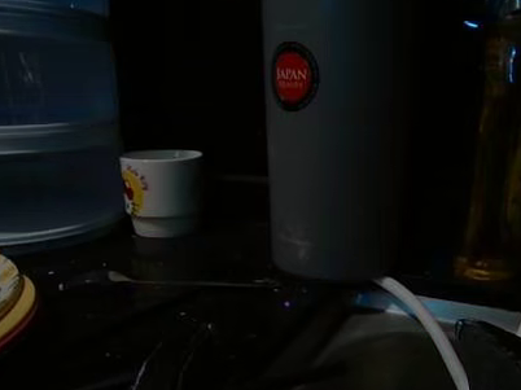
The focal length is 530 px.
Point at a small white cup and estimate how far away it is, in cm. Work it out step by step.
Pixel: (162, 195)
Opposite edges: (125, 193), (198, 193)
Apparent size = 198 - 125 = 73 px
Actual size ≈ 7.3 cm
Depth = focal length · actual size / apparent size = 530 · 7.3 / 73 = 53.0 cm
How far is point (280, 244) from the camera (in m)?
0.45
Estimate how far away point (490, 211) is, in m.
0.42
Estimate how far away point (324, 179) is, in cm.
40.0
